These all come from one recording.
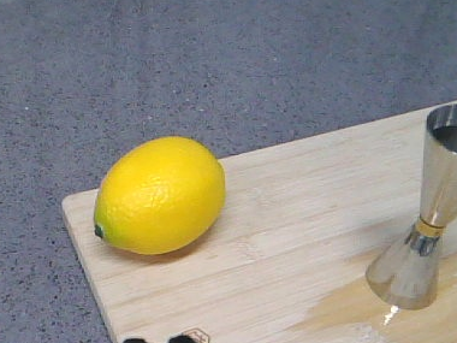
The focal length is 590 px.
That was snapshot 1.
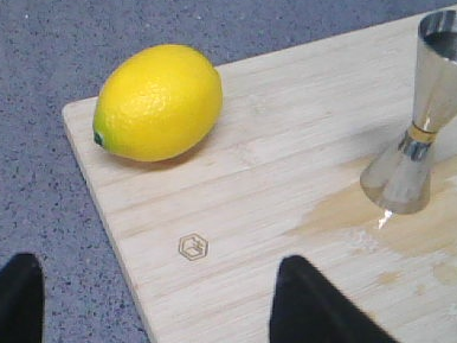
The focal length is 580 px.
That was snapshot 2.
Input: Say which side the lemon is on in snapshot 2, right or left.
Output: Left
